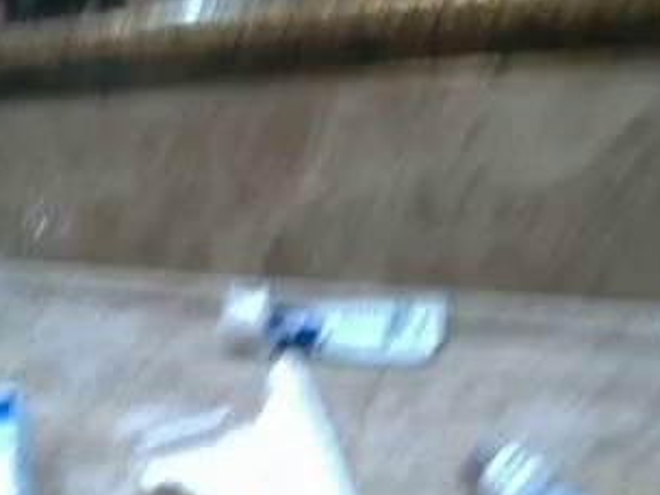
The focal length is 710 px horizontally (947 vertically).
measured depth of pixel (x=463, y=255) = 53.2 cm
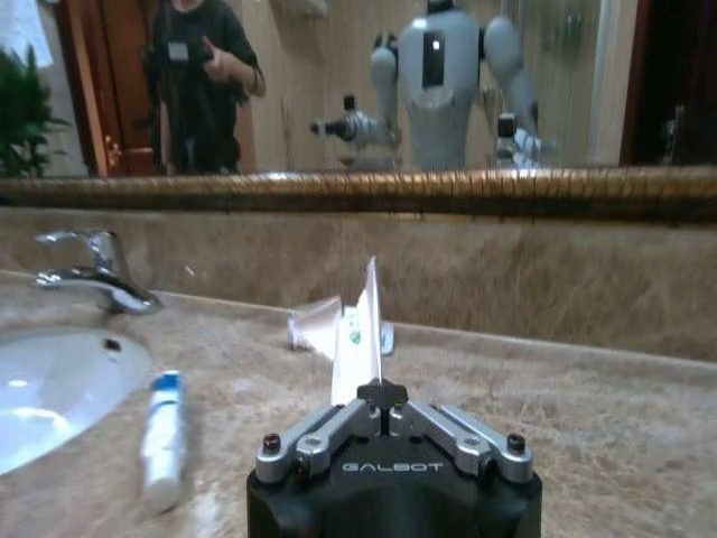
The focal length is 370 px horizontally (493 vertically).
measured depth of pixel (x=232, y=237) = 65.4 cm
